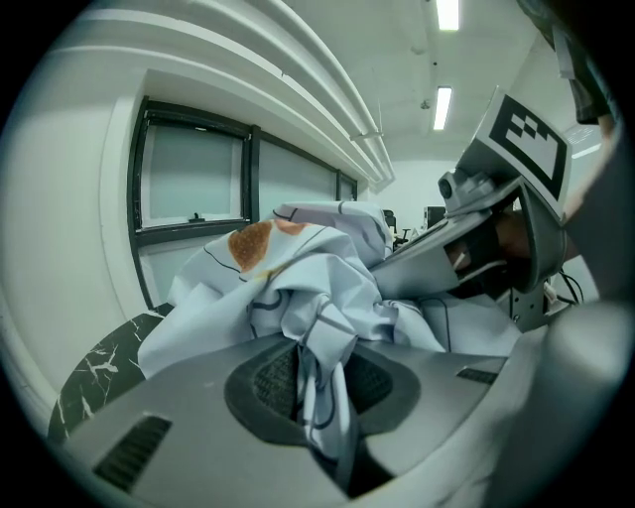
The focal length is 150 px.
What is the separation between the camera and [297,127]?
3.640ft

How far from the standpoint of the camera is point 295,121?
42.21 inches

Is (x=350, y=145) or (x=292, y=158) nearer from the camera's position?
(x=292, y=158)

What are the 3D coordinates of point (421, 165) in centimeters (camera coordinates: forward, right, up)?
(296.2, 264.0, 212.5)

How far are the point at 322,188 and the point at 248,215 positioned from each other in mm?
1320

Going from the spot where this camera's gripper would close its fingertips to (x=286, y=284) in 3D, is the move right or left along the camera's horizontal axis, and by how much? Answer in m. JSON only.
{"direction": "left", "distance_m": 0.026}

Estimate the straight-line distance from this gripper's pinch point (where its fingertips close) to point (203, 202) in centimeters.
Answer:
122.6

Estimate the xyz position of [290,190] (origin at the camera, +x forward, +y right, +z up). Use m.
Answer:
(1.594, -0.274, 0.678)

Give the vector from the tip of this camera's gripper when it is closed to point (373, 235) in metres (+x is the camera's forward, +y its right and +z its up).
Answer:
(0.012, 0.042, 0.066)

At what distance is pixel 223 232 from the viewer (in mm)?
1041

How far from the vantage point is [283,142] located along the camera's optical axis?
1342 mm

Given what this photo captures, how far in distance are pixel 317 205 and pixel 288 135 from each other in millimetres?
1581

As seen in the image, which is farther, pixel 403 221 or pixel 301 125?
pixel 403 221

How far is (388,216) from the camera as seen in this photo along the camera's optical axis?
3.074 m

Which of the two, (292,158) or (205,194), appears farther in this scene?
(292,158)

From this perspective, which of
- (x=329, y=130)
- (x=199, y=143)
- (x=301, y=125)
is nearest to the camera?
(x=199, y=143)

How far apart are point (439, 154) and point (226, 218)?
15.092ft

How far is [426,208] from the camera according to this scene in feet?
8.236

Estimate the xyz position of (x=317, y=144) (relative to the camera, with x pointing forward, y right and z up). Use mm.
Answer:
(1447, 25, 1171)

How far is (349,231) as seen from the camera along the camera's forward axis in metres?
0.122

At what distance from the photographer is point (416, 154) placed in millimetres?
2976

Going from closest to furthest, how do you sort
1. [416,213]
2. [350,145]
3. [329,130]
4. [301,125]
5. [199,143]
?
[199,143]
[301,125]
[329,130]
[350,145]
[416,213]

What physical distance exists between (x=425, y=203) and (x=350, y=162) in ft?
7.541

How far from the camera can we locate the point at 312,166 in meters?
1.847

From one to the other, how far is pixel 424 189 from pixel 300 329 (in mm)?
4255

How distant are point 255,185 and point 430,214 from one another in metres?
3.017
